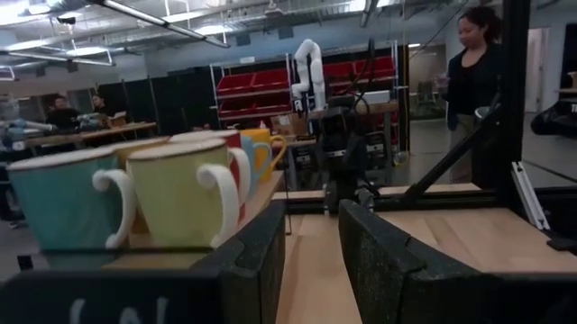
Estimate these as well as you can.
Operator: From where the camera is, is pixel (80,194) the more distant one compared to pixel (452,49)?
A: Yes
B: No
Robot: B
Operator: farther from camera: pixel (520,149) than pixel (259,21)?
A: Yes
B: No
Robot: B
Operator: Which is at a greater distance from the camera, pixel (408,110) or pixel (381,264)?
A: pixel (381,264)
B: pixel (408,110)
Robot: B
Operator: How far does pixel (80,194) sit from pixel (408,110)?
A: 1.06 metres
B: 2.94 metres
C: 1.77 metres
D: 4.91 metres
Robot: D
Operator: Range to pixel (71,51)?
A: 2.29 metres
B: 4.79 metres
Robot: B
